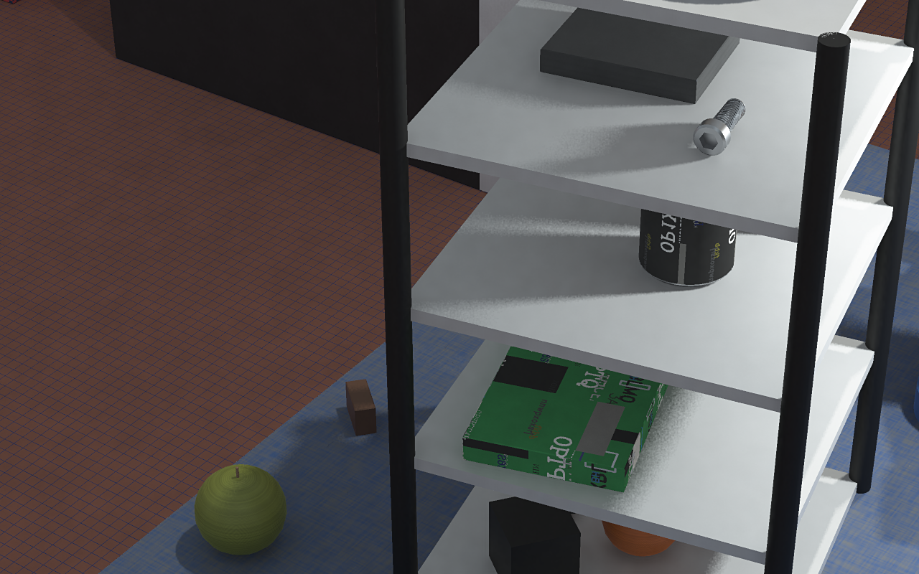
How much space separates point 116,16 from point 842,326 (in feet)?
6.801

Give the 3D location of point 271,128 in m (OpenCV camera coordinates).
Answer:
(-0.328, -0.277, 3.678)

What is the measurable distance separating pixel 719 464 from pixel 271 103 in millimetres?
2146

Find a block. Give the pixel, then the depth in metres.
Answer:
(360, 407), 1.940 metres

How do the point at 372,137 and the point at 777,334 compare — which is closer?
the point at 777,334

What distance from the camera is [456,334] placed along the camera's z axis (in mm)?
2085

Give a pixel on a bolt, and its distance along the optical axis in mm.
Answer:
(719, 128), 1485 mm

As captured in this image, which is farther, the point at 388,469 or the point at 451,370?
the point at 451,370

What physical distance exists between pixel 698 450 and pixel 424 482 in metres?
0.311

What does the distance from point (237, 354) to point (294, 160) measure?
1.833 feet

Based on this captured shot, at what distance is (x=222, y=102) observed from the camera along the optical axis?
147.80 inches

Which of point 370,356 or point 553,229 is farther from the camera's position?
point 370,356

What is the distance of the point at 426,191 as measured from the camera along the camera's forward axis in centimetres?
350.3

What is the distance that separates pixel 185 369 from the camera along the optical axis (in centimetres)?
309.9

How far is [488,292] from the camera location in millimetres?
1615

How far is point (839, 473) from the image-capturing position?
1.887m

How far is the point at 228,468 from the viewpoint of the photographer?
1807mm

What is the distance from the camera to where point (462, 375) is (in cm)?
177.0

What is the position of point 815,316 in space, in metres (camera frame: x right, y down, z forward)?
(0.243, 0.020, 1.445)
